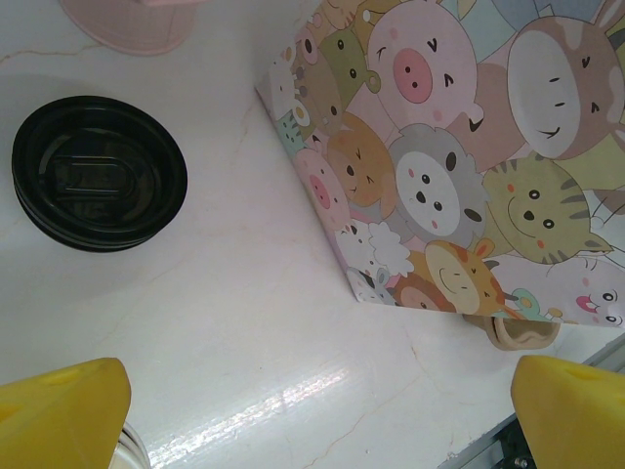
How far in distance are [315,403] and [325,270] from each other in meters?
0.11

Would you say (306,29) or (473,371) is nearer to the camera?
(306,29)

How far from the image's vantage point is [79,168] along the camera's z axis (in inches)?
8.90

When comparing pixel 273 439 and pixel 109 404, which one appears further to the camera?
pixel 273 439

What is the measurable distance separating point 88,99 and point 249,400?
233 mm

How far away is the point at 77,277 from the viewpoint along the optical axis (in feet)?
0.81

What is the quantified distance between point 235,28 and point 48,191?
20.2cm

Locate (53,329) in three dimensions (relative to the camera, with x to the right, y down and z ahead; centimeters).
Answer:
(-16.3, 6.0, 23.8)

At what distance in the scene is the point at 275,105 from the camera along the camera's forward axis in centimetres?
30.0

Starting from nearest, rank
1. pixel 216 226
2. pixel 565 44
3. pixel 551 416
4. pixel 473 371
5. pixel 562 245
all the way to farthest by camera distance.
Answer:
pixel 551 416, pixel 565 44, pixel 562 245, pixel 216 226, pixel 473 371

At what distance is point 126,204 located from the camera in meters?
0.24

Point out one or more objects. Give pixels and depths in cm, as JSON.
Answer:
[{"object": "black lid", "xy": [98, 171], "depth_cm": 23.2}]

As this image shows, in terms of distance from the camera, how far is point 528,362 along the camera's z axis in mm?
87

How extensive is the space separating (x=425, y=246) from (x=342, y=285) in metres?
0.12

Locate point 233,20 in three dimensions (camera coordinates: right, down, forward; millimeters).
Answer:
(-66, -178, 317)

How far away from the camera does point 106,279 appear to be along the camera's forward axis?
25.5cm

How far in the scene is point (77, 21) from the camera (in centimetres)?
25.6

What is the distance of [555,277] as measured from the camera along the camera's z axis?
17.7cm
